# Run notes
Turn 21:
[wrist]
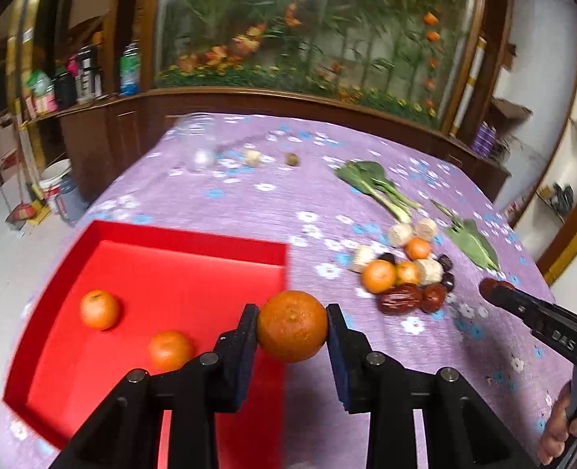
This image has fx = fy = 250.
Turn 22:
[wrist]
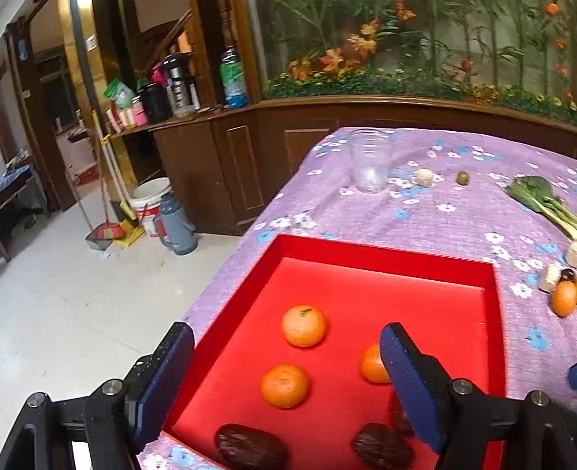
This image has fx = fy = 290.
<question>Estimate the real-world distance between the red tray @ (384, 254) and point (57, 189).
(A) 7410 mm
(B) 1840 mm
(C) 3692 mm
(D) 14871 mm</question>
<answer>(C) 3692 mm</answer>
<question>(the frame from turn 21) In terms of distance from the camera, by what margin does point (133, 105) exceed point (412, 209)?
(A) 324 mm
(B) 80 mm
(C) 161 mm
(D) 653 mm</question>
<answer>(D) 653 mm</answer>
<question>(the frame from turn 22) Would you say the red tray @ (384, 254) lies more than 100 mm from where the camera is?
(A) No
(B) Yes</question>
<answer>(B) Yes</answer>
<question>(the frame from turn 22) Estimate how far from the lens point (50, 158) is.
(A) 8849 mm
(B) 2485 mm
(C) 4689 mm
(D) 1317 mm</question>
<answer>(B) 2485 mm</answer>
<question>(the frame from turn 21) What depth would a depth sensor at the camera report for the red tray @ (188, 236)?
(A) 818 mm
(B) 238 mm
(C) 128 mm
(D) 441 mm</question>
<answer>(B) 238 mm</answer>
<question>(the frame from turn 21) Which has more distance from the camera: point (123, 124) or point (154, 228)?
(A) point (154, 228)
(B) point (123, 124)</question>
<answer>(B) point (123, 124)</answer>
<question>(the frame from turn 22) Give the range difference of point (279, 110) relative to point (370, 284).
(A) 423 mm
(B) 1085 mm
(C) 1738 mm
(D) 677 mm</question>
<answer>(B) 1085 mm</answer>
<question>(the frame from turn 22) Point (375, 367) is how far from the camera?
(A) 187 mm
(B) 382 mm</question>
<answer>(A) 187 mm</answer>
